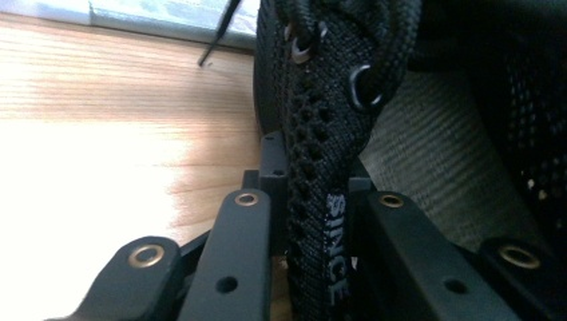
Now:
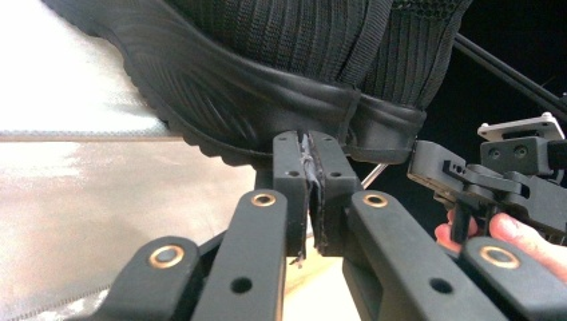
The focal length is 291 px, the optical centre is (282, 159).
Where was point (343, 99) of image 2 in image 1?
moved
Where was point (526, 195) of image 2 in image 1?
out of view
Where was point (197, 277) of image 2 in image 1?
on the gripper
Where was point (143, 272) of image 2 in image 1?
on the gripper
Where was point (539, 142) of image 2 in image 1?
out of view
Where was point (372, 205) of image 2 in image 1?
on the gripper
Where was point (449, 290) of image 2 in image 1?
on the gripper
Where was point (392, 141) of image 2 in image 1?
moved
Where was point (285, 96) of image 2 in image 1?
moved
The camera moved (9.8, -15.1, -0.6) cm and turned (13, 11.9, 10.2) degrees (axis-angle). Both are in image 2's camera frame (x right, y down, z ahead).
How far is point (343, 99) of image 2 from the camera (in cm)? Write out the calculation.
Same point in image 1: it moved, so can't triangulate
Depth by eye ≈ 13.6 cm
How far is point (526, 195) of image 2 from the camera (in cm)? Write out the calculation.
Same point in image 1: out of view, so can't triangulate
Depth by eye ≈ 19.4 cm
